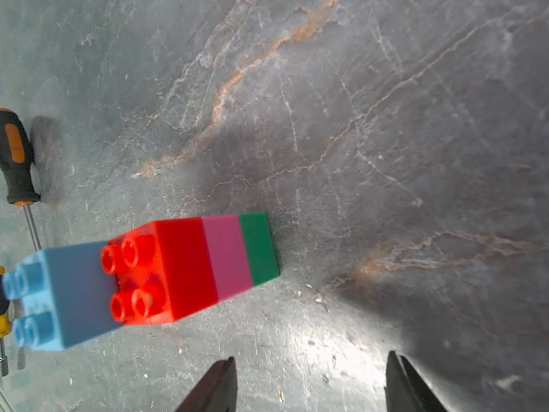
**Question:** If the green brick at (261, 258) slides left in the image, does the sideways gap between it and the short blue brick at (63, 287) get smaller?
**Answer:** yes

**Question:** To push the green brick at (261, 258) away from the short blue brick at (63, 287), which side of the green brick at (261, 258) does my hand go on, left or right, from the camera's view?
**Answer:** left

